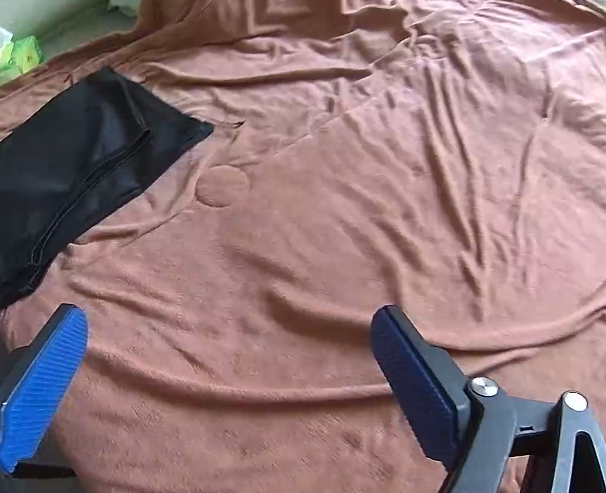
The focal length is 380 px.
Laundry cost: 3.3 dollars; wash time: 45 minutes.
Taking the point at (450, 337) as the closer one, how much farther is the spot at (69, 172)? Answer in centimetres. Return JSON.
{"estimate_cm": 9}

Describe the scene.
A wrinkled, brownish-pink cloth covers most of the view. A flat black fabric item lies on it at the left, and part of something bright green shows in the top left corner. Two gripper fingers with blue ribbed pads reach in from the bottom.

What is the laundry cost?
The laundry cost is 3.3 dollars.

Compare the depth of the brown blanket at (386, 160) and the point at (231, 476); which is closer to the camera? Return JSON.
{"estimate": "point at (231, 476)"}

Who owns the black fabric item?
Can't tell from the photo.

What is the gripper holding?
The gripper isn't holding anything; its jaws are open and empty.

